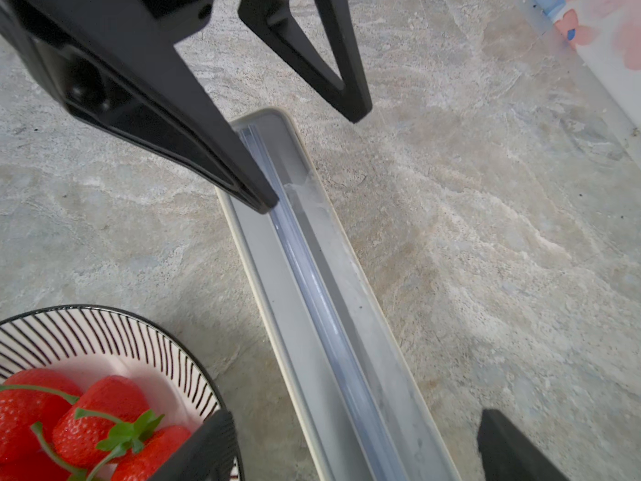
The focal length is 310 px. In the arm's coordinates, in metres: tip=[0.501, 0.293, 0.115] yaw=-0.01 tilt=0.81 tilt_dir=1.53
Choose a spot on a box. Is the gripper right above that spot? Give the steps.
Box: pixel (336, 307)
Where the gripper would land: (363, 412)
Gap right in the image ≈ -0.012 m
Gap up in the image ≈ 0.040 m
Image right, in the arm's axes = (cos(yaw), sin(yaw)) = (cos(-0.01), sin(-0.01)) = (1.000, -0.010)
Image up, in the arm's axes = (-sin(yaw), cos(yaw)) = (0.010, 1.000)
Move = gap right * image right + gap up * image up = -0.012 * (1.000, -0.010) + 0.040 * (0.010, 1.000) = (-0.012, 0.040) m
Target = tip + move = (0.501, 0.293) + (-0.012, 0.040) = (0.489, 0.333) m
Length of the move = sqrt((-0.012)^2 + 0.040^2) = 0.042 m
Lined up (within 0.02 m)? 0.042 >= 0.02, so no
